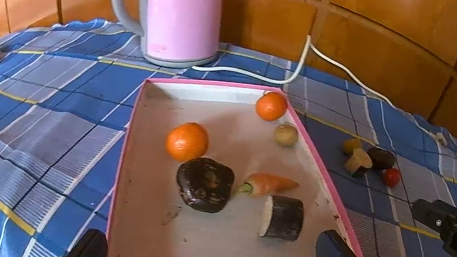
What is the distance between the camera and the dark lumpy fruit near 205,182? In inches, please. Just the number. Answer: 7.8
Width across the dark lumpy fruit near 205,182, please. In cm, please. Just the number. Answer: 4.6
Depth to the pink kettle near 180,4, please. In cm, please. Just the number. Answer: 33.6
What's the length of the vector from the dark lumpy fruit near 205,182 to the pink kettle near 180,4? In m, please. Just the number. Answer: 0.295
